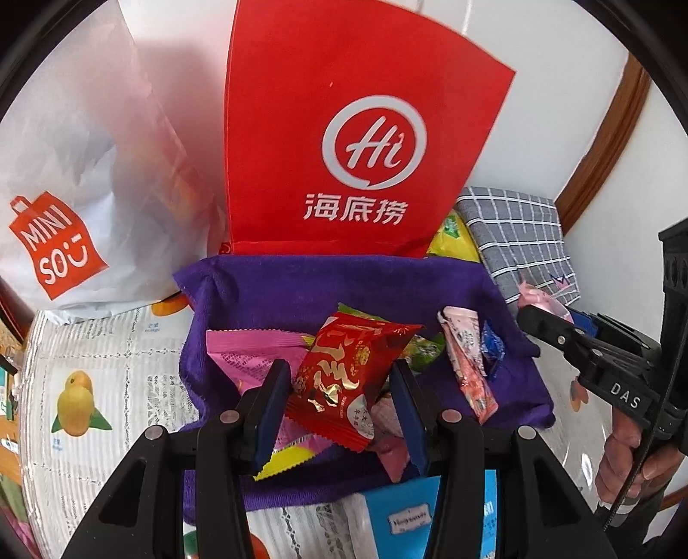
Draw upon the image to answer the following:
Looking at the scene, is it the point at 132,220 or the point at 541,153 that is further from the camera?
the point at 541,153

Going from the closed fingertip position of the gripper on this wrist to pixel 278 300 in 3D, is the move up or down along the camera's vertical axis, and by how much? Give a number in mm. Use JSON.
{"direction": "up", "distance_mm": 33}

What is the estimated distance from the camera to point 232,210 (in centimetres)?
20.0

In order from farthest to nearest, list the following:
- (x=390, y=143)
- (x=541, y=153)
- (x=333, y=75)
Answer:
1. (x=541, y=153)
2. (x=390, y=143)
3. (x=333, y=75)

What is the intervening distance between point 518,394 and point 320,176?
0.998ft

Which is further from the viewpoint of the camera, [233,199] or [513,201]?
[513,201]

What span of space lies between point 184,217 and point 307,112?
0.132 m

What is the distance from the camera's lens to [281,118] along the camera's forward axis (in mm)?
145

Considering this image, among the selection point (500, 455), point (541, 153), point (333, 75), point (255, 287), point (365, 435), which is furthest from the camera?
point (541, 153)

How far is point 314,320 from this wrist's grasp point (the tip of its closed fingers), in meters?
0.123

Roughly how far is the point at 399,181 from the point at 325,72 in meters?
0.114

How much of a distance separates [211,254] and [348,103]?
191 millimetres

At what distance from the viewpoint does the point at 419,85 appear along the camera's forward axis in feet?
0.454

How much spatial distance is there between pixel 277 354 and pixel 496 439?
13.1 centimetres

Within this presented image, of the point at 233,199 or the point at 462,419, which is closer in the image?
the point at 462,419

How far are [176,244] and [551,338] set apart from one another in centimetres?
28.8

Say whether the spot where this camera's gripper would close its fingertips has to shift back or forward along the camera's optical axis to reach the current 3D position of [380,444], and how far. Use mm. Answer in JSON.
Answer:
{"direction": "forward", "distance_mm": 24}

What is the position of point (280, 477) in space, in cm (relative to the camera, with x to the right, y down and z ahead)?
(-4.0, 12.2, 14.7)

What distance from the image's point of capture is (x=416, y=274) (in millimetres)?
295

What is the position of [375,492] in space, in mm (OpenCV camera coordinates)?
(22, 115, 126)

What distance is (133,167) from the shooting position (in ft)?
0.385

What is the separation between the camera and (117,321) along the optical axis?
0.651ft

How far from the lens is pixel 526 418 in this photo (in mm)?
192

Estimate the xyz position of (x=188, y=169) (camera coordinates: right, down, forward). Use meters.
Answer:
(-0.134, -0.116, 0.189)

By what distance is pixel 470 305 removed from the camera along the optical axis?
0.299 meters

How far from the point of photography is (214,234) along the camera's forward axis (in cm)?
24.5

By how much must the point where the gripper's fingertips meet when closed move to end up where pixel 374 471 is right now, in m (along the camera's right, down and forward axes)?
(0.026, 0.088, 0.028)
